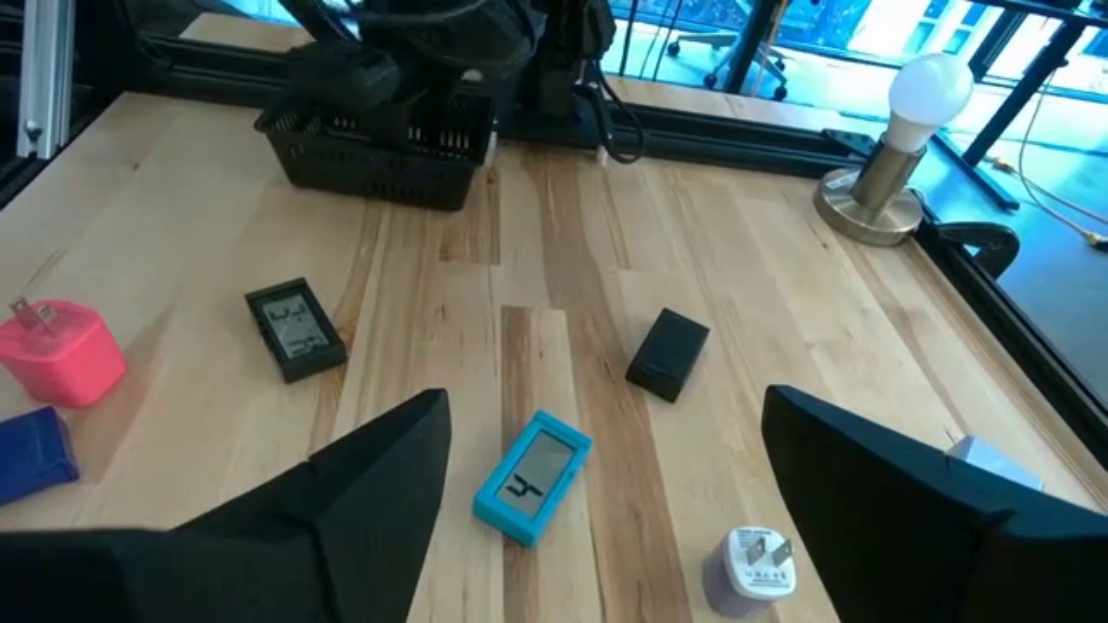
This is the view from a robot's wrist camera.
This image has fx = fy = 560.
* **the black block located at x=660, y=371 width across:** 0.034 m
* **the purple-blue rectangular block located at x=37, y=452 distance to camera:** 0.242 m
